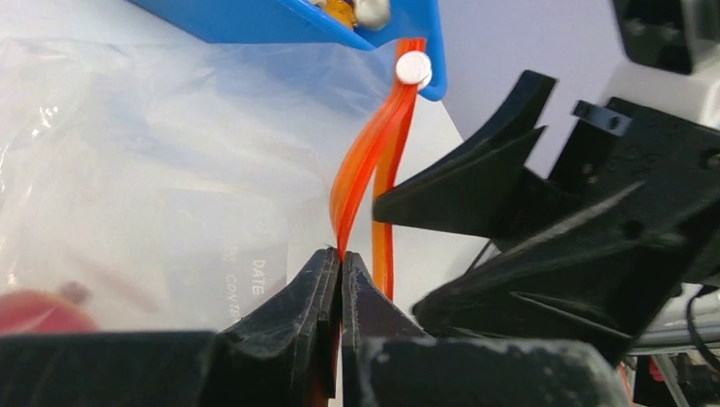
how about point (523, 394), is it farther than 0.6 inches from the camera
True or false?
true
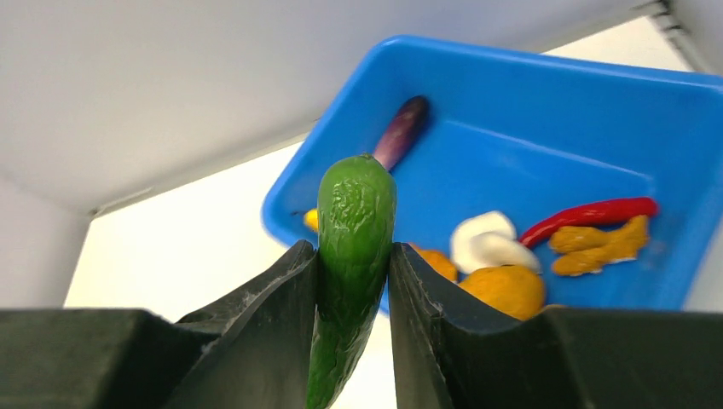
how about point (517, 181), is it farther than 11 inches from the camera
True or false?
true
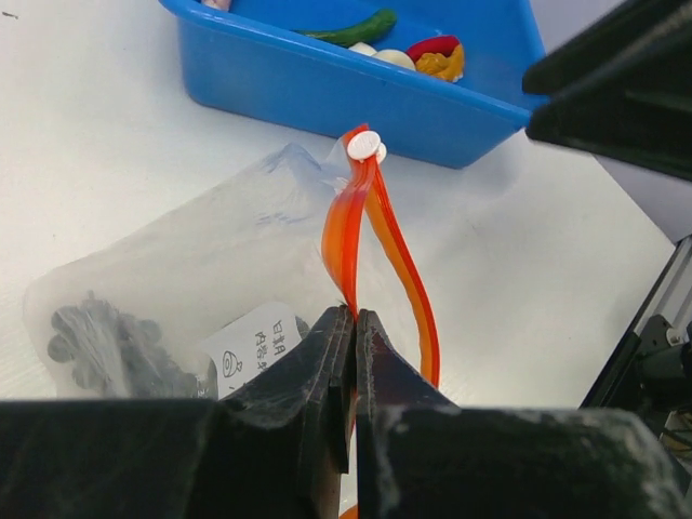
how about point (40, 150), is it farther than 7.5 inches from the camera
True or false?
true
